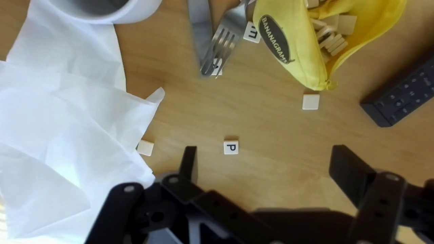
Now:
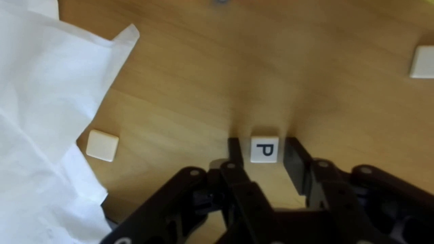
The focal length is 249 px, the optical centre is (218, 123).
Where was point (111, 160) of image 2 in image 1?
[150, 155]
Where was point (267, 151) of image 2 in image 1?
[232, 148]
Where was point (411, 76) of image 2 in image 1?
[302, 108]
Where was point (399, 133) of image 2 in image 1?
[301, 136]
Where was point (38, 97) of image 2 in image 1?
[125, 129]
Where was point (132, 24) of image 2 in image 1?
[161, 87]
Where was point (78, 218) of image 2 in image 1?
[144, 181]
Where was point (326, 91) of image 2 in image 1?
[261, 117]
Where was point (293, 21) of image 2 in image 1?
[241, 84]
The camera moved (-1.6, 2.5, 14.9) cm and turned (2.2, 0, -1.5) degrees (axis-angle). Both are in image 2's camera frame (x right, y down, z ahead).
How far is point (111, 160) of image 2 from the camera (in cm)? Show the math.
In image 1: (150, 155)
Lens distortion: small
Without the rotation = (150, 155) rotated by (-2.2, 0, 1.5) degrees = (149, 163)
Disparity in x = 149 - 111 = 38 px
Pixels from centre = 149 - 218 = -69 px
Depth = (focal length * move right - pixels from centre * move ahead) / disparity = (249 * (-1.6) - (-69) * 14.9) / 38 = (-398.4 - (-1028.1)) / 38 = 629.7 / 38 = 16.6 cm
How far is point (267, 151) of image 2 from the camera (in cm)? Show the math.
In image 1: (232, 148)
Lens distortion: small
Without the rotation = (232, 148) rotated by (-2.2, 0, 1.5) degrees = (231, 158)
Disparity in x = 231 - 267 = -36 px
Pixels from centre = 231 - 218 = 13 px
Depth = (focal length * move right - pixels from centre * move ahead) / disparity = (249 * (-1.6) - 13 * 14.9) / (-36) = (-398.4 - 193.7) / (-36) = -592.1 / (-36) = 16.4 cm
